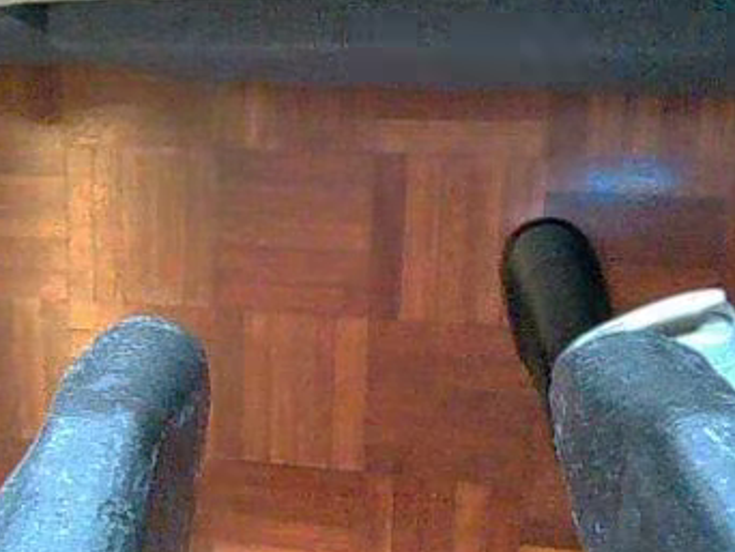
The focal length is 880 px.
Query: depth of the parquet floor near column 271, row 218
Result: 69.2 cm.
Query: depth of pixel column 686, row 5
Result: 38.4 cm.
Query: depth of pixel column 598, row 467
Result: 9.1 cm.
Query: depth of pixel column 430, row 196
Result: 67.2 cm.
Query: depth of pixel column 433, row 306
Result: 68.3 cm.
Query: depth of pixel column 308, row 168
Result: 68.3 cm.
